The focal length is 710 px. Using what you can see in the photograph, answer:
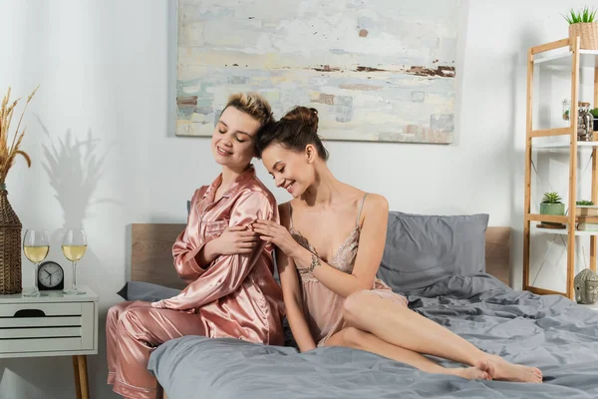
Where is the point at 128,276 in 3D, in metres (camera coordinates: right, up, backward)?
(-0.73, -0.33, -3.05)

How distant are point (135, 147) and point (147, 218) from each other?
0.31m

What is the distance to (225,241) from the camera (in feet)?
6.72

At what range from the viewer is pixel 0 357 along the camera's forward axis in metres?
2.64

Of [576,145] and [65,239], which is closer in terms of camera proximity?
[65,239]

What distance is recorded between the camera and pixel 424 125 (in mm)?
3414

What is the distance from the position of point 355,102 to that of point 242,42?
1.94ft

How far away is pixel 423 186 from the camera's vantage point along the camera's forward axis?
3.43 m

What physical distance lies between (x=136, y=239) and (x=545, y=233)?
205 centimetres

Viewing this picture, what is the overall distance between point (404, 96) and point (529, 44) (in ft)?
2.46

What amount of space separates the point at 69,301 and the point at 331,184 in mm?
1065

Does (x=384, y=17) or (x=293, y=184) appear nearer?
(x=293, y=184)

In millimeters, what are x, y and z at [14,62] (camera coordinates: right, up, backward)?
(-1163, 560, -2904)

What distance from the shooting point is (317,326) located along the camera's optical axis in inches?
83.7

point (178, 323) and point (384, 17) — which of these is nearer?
point (178, 323)

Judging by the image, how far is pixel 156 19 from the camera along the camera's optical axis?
10.1ft

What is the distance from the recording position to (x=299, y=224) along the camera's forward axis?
2201mm

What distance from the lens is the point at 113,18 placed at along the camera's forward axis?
3.02 meters

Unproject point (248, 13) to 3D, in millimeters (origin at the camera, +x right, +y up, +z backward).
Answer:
(-224, 827, -3162)

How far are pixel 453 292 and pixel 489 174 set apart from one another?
0.90 metres

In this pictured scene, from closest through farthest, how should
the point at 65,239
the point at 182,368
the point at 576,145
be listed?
1. the point at 182,368
2. the point at 65,239
3. the point at 576,145

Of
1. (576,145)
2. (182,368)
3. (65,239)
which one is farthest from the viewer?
(576,145)

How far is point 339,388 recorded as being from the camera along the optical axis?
1467 mm
